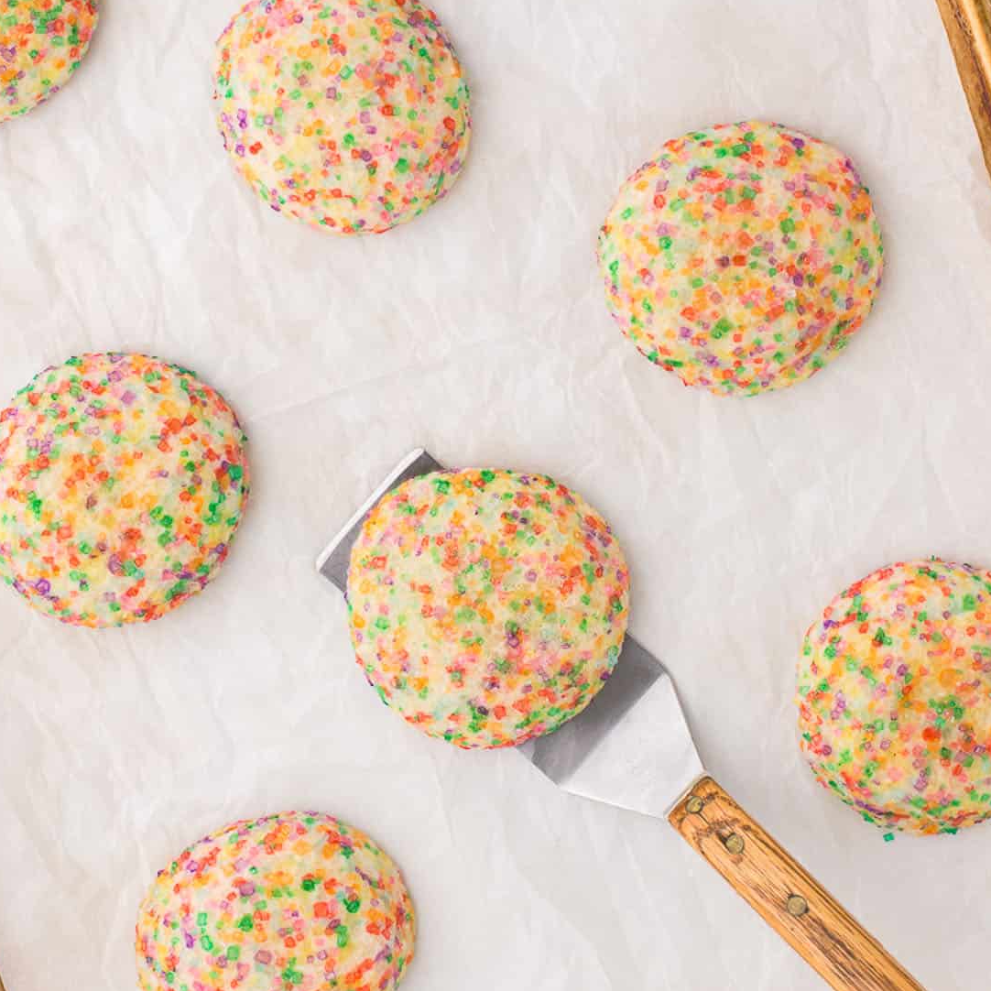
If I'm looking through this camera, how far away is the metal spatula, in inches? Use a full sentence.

The metal spatula appears at a camera distance of 20.1 in.

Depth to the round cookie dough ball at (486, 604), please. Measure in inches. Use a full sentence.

The range from the camera to the round cookie dough ball at (486, 604) is 21.2 in.

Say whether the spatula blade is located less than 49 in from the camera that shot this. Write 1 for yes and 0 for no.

1

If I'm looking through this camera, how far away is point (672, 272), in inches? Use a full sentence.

In camera coordinates, point (672, 272) has a depth of 21.1 in.

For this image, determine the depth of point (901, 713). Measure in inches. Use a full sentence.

The depth at point (901, 713) is 21.2 in.

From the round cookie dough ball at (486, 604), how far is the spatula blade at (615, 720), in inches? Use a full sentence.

The real-world distance between the round cookie dough ball at (486, 604) and the spatula blade at (615, 720) is approximately 1.8 in.

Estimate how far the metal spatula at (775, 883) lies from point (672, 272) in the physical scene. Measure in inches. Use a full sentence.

distance from point (672, 272) to the metal spatula at (775, 883) is roughly 5.6 in

